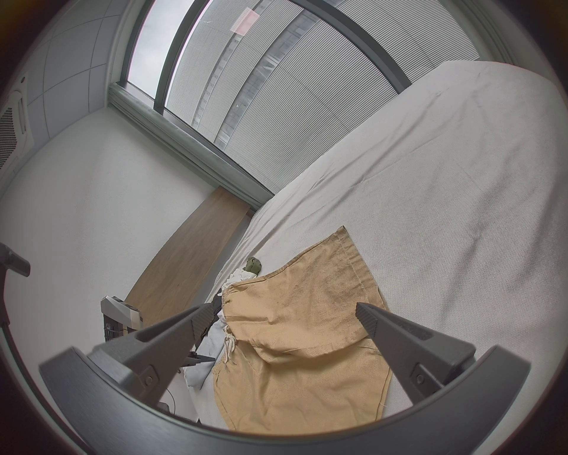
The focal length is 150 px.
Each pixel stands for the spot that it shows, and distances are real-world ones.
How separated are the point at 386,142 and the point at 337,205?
0.279 metres

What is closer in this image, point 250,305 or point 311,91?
point 250,305

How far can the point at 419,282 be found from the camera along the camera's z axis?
149 millimetres

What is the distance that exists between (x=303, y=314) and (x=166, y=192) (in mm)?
1502

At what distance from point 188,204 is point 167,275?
0.675 metres

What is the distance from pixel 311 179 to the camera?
79.9 cm

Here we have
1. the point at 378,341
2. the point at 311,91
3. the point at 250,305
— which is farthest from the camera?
the point at 311,91

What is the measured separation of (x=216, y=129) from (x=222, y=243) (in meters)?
1.056

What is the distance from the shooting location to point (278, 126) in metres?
1.078

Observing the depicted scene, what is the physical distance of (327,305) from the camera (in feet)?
0.816

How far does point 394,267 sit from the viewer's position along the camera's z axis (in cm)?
19.2

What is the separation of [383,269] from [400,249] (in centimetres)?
4.0

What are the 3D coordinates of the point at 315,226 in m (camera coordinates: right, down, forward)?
(0.097, -0.004, 0.454)

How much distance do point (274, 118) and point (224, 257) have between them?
3.922 feet

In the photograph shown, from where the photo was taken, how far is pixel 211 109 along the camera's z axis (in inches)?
42.74

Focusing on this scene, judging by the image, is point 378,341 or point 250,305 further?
point 250,305

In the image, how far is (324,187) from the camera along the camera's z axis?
0.589m

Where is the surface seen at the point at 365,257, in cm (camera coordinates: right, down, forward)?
(14.4, 5.2, 24.9)

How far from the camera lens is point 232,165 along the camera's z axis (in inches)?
54.25

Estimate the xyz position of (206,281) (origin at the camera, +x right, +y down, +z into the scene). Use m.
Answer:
(-0.580, 0.404, 1.047)

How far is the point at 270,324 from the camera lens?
31.8 centimetres

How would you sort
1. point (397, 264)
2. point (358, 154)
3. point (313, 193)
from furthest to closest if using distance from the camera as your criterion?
point (313, 193) > point (358, 154) > point (397, 264)

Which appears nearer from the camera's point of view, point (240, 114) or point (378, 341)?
point (378, 341)
